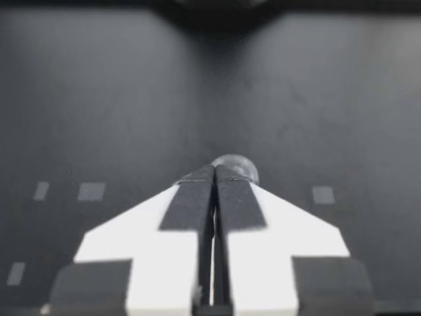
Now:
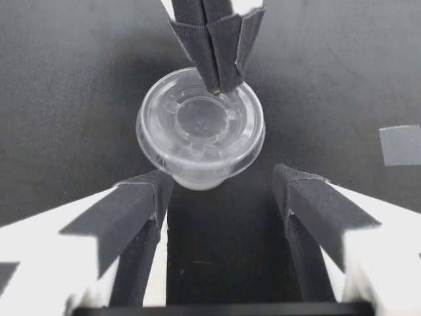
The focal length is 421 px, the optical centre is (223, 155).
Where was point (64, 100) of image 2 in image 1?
[168, 173]
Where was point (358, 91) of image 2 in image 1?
[301, 174]
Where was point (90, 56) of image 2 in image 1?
[180, 155]
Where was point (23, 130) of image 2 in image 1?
[150, 184]
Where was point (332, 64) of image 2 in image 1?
[290, 163]
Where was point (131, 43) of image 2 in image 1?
[198, 150]
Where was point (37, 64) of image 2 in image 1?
[156, 157]
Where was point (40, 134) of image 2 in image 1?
[157, 186]
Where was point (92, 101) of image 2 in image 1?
[181, 174]
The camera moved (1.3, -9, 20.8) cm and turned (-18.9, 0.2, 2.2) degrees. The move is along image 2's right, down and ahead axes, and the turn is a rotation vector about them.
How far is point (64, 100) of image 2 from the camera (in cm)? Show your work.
Match in image 1: (168, 173)
Lens distortion: small
With the camera's turn undone = (168, 173) rotated by (18.9, -0.2, -2.2) degrees = (162, 33)
Parallax in x = 162 - 64 = 98 px
Pixels from centre = 162 - 223 = -61 px
Depth = (focal length × move right - pixels from centre × move ahead) / parallax = (421 × 1.3 - (-61) × 20.8) / 98 = (547.3 - (-1268.8)) / 98 = 1816.1 / 98 = 18.5 cm
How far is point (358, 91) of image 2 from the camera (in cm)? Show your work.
Match in image 1: (301, 174)
Lens distortion: small
With the camera's turn undone = (301, 174) rotated by (18.9, -0.2, -2.2) degrees = (301, 29)
Parallax in y = 29 - 91 = -62 px
Pixels from centre = 29 - 155 = -126 px
Depth = (focal length × move down - pixels from centre × move ahead) / parallax = (421 × (-9) - (-126) × 20.8) / (-62) = (-3789 - (-2620.8)) / (-62) = -1168.2 / (-62) = 18.8 cm
